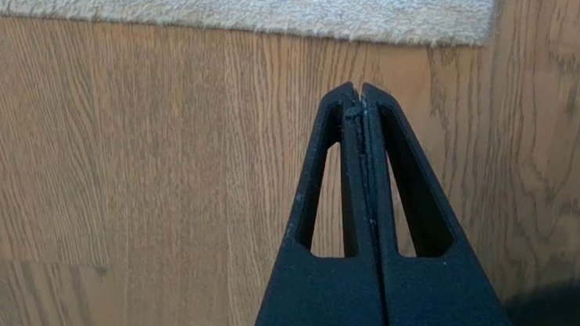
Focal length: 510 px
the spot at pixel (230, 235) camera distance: 558 millimeters
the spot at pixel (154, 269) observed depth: 591 millimeters
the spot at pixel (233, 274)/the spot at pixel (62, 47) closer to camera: the spot at pixel (62, 47)
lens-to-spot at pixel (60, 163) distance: 534 millimeters
